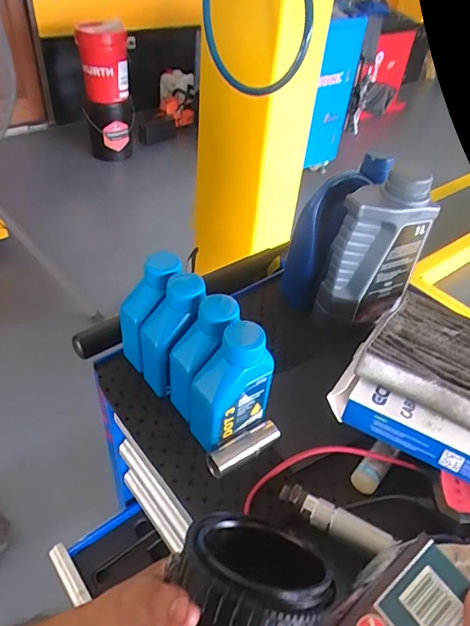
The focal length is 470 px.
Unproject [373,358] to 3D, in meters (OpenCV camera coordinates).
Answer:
(0.143, 0.047, 0.484)

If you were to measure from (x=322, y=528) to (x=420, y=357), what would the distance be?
0.211 metres

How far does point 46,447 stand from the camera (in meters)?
1.552

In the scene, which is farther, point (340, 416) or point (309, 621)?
point (340, 416)

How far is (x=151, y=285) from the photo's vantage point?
50.4 cm

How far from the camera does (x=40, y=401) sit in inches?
64.10

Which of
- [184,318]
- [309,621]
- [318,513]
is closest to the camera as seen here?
[309,621]

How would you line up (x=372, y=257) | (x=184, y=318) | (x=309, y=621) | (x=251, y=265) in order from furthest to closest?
1. (x=251, y=265)
2. (x=372, y=257)
3. (x=184, y=318)
4. (x=309, y=621)

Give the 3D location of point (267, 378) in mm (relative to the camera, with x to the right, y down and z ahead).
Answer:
(33, 64, 465)

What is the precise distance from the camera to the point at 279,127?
1006mm

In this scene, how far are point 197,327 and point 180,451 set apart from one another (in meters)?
0.138

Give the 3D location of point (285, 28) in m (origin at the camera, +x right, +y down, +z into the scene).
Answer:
(0.098, -0.555, 0.892)

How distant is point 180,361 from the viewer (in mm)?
473

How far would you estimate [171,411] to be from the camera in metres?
0.538

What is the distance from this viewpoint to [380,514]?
441mm

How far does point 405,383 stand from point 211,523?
0.257m

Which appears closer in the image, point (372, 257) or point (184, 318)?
point (184, 318)

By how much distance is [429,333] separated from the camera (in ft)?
1.848

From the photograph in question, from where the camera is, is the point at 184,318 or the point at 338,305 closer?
the point at 184,318

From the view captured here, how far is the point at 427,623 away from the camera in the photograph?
11.48 inches

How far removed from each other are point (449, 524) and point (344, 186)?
399mm

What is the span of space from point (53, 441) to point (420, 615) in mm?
1481

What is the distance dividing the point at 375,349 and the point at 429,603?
9.70 inches
